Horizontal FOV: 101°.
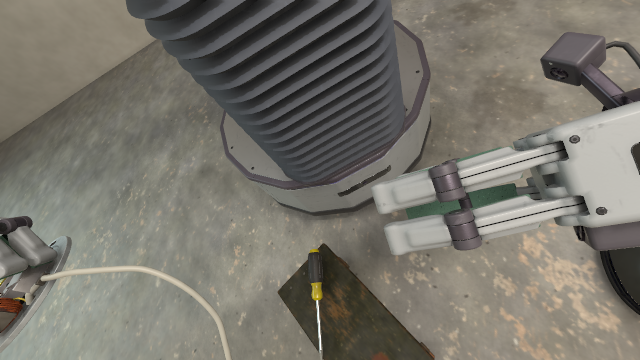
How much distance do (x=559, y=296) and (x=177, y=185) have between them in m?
1.263

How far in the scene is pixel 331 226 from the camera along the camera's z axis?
79.1 cm

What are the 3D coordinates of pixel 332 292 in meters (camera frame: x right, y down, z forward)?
(0.025, 0.228, 0.535)

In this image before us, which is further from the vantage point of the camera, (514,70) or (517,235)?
(514,70)

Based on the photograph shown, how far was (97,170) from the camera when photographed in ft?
4.609

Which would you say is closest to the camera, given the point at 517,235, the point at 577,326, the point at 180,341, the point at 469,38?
the point at 577,326

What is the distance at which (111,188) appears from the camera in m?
1.284

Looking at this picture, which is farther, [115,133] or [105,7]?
[105,7]

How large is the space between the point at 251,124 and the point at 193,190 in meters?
0.800

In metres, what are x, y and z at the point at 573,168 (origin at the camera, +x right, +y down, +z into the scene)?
(0.131, -0.006, 0.136)

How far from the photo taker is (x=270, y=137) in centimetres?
43.6

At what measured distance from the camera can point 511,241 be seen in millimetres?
616

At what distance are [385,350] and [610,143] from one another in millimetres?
459

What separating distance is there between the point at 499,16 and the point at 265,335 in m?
1.285

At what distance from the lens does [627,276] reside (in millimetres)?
486

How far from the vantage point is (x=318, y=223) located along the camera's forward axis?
0.810 meters

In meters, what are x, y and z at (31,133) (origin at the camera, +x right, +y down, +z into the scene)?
(-2.164, -0.349, 1.975)

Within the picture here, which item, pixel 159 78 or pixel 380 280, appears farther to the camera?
pixel 159 78

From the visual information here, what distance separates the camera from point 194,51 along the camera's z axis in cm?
29.5

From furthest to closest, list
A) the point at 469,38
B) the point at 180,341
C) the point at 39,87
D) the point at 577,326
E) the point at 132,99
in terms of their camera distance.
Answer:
the point at 39,87
the point at 132,99
the point at 469,38
the point at 180,341
the point at 577,326

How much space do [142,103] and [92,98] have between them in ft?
2.112

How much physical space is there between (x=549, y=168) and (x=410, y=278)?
57.7 cm

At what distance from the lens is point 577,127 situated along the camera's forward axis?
0.134m
